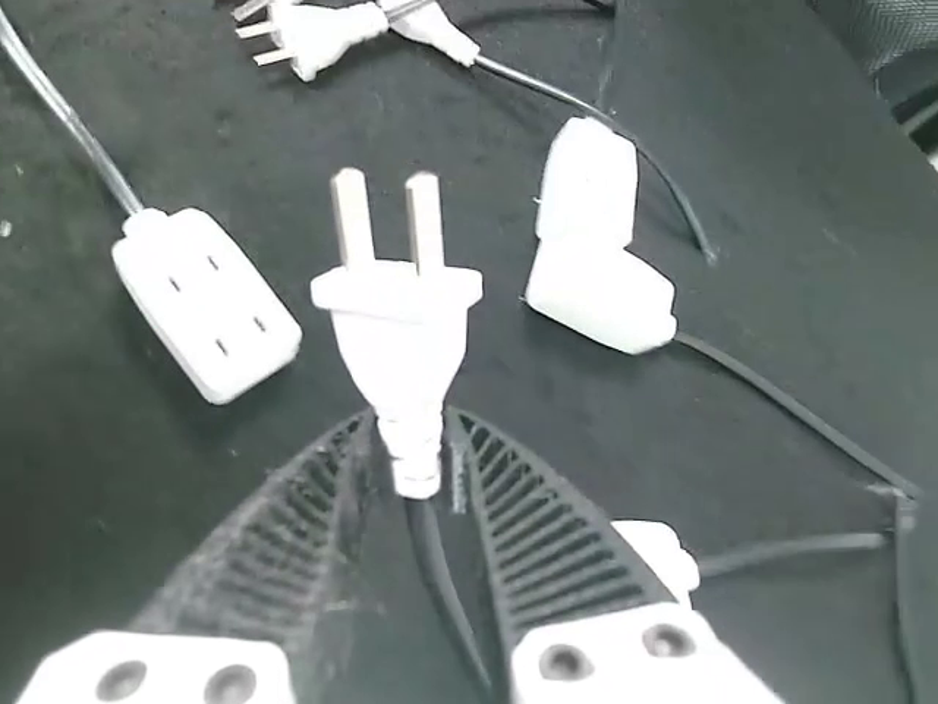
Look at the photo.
> From end to end, how long is the four-slot socket block near x=205, y=301?
0.059 meters
> Could you tell me whether the four-slot socket block near x=205, y=301 would fit into a gap 0.01 meters wide? True or false?
False
> what depth is the four-slot socket block near x=205, y=301 at
0.183 meters
> Depth reading at the plug near x=396, y=316?
0.108 meters
